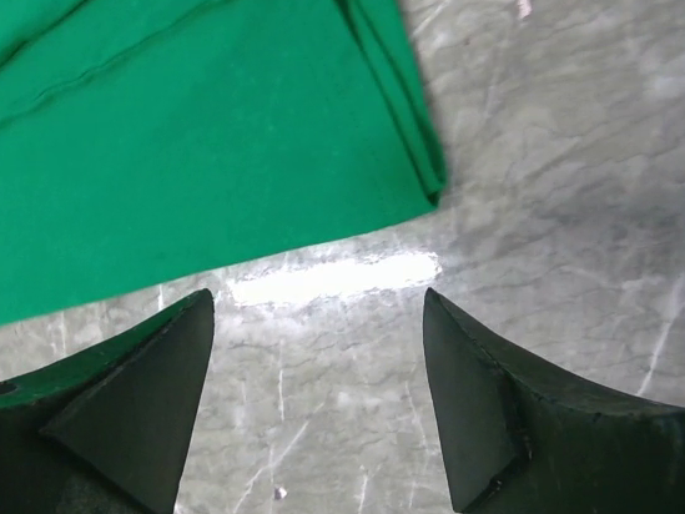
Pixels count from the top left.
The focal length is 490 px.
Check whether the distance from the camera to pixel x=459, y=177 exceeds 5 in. Yes
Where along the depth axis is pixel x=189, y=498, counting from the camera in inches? Approx. 12.2 in
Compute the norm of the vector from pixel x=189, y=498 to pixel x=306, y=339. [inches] Approx. 6.0 in
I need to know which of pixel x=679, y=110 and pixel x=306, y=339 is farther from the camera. Pixel x=306, y=339
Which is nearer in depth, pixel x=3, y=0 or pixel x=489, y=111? Pixel x=489, y=111
